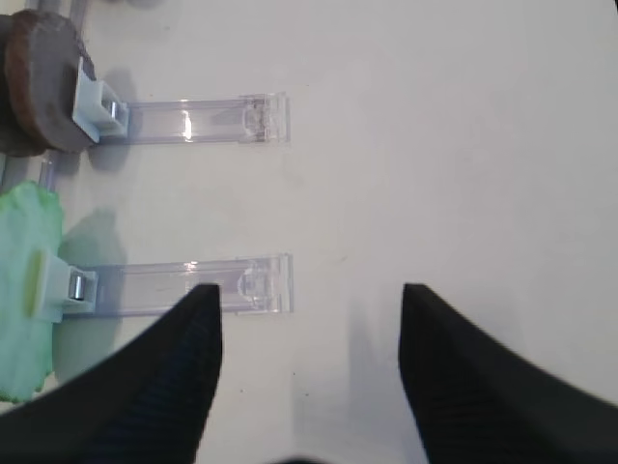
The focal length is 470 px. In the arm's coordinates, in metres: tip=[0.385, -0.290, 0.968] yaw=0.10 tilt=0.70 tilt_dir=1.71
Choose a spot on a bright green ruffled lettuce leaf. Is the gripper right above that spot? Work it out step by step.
Bright green ruffled lettuce leaf: at (31, 212)
Going straight down, the gripper lands at: (318, 350)
Offset right in the picture ≈ -0.159 m
Offset up in the picture ≈ 0.071 m
Picture right, in the arm's axes = (cos(yaw), sin(yaw)) = (cos(0.10), sin(0.10)) = (0.995, 0.100)
Picture up, in the arm's axes = (-sin(yaw), cos(yaw)) = (-0.100, 0.995)
Move = offset right · picture right + offset up · picture up = -0.159 · (0.995, 0.100) + 0.071 · (-0.100, 0.995) = (-0.165, 0.055) m
Target = tip + move = (0.385, -0.290) + (-0.165, 0.055) = (0.220, -0.235) m
Length of the move = √((-0.165)² + 0.055²) = 0.174 m
Lined up (within 0.02 m)? 0.174 ≥ 0.02, so no
